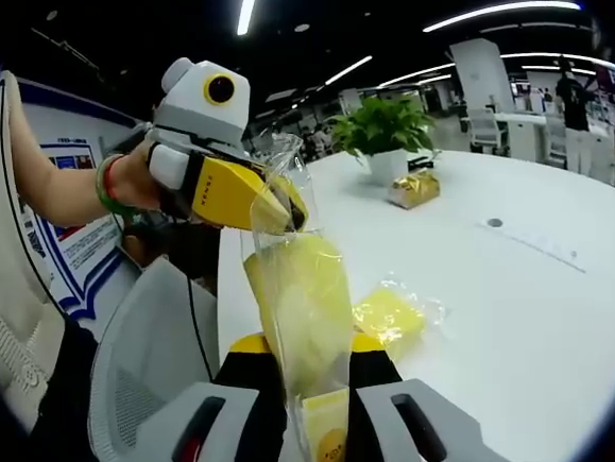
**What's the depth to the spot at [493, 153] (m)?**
2.181m.

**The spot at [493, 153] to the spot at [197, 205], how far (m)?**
3.529m.

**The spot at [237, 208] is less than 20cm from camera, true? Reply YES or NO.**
YES.

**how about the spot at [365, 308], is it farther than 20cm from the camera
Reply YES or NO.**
YES.

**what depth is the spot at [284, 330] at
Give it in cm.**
7.9cm.

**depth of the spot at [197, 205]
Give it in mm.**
96mm.

